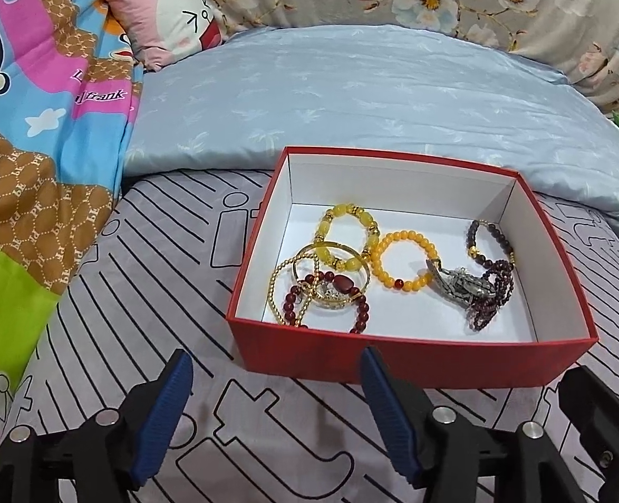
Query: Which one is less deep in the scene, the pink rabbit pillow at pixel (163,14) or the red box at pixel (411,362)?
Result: The nearer one is the red box.
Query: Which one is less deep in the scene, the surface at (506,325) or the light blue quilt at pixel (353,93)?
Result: The nearer one is the surface at (506,325).
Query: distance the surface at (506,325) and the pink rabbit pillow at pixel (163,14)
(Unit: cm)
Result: roughly 92.2 centimetres
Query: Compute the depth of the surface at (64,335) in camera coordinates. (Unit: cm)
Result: Depth: 20.9 centimetres.
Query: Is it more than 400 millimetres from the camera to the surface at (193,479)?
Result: No.
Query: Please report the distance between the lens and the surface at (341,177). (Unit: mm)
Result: About 296 millimetres from the camera.
